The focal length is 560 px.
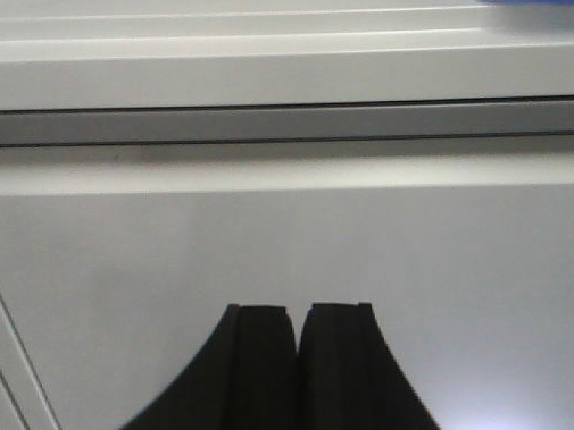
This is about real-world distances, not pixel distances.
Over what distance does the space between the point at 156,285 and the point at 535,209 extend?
0.712 feet

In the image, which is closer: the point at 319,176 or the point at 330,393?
the point at 330,393

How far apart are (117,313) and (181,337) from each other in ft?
0.140

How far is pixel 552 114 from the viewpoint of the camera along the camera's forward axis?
257 millimetres

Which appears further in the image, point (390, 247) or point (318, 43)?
point (390, 247)

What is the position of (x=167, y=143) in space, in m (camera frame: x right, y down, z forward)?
(-0.061, -0.037, 0.289)

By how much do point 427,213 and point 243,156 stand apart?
103 mm

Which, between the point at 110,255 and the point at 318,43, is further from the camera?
the point at 110,255

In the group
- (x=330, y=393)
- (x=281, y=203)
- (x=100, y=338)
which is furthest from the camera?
(x=100, y=338)

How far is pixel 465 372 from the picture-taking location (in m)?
0.352

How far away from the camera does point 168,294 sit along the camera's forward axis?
340 mm

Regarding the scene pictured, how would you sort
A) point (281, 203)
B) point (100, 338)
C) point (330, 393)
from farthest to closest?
1. point (100, 338)
2. point (281, 203)
3. point (330, 393)

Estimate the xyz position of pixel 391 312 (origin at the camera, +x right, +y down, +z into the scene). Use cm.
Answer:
(6.2, 5.8, 33.3)

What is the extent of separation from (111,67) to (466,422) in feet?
1.118

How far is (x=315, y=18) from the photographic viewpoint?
26.7 cm

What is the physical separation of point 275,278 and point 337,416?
252 mm

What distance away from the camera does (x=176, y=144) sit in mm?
293

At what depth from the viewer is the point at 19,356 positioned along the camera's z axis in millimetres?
378

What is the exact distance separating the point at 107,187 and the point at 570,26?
0.764 ft

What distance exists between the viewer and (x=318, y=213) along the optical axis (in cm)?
30.0

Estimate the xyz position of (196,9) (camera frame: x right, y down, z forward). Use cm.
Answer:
(-4.6, -10.4, 28.4)

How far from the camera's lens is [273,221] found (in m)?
0.303

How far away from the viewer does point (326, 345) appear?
0.093 metres
